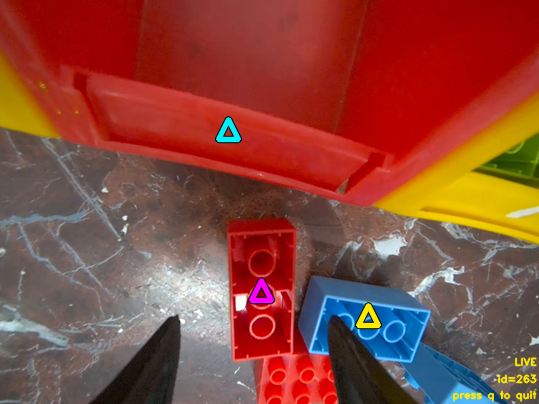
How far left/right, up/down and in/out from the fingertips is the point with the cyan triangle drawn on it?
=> Left by 7 mm, up by 74 mm, forward by 14 mm.
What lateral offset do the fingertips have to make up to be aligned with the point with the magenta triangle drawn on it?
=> Right by 5 mm.
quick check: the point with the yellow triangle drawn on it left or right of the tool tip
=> Right.
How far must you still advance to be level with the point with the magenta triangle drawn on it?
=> 22 mm.
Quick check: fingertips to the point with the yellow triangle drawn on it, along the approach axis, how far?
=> 21 mm.
